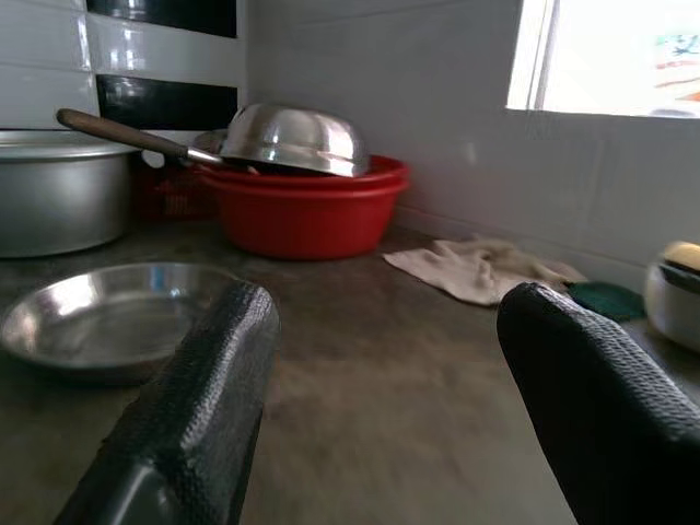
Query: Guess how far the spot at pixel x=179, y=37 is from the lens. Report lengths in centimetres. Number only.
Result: 86.0
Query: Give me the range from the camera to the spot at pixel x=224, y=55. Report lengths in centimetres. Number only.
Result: 92.5
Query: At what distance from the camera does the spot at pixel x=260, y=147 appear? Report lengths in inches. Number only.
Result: 21.1
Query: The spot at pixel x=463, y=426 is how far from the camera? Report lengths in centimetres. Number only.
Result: 27.9
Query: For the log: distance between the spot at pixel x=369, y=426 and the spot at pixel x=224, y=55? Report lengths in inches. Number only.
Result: 34.7
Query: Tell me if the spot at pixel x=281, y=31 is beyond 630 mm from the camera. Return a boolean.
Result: True
